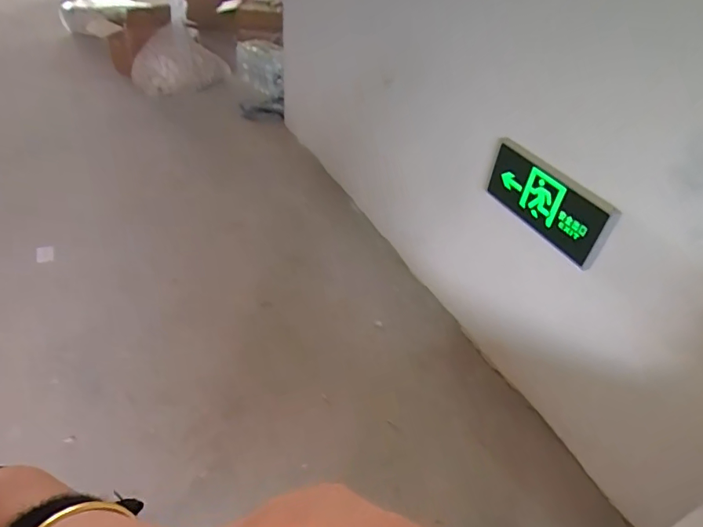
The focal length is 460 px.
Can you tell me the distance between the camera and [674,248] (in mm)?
827

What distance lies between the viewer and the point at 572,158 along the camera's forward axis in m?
0.889

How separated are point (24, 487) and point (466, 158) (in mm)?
1646

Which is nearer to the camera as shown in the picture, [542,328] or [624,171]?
[624,171]

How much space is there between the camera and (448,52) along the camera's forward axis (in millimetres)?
1232

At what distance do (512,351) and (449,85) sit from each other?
823 mm

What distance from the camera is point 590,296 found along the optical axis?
105.9 cm

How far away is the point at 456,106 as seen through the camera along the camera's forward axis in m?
1.455

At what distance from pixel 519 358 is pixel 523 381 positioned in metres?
0.066

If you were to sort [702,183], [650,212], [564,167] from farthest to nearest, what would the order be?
[564,167] > [650,212] > [702,183]

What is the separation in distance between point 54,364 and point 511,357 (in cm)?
176.9

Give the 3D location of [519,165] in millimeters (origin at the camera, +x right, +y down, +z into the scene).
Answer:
(378, -221, 1025)

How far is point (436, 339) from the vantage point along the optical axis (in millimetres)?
1399

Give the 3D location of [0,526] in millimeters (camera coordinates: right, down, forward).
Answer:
(-167, 125, 217)

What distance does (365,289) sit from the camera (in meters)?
1.604

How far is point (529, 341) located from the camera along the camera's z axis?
51.61 inches

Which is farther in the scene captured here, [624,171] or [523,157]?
[523,157]

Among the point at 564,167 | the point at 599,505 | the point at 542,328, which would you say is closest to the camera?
the point at 564,167

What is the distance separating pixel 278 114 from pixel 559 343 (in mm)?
1867

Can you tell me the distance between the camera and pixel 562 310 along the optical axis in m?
1.206

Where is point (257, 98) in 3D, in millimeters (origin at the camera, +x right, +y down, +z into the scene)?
(-517, -911, 2516)

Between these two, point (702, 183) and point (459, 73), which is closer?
point (702, 183)

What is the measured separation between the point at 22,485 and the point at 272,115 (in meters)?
2.459
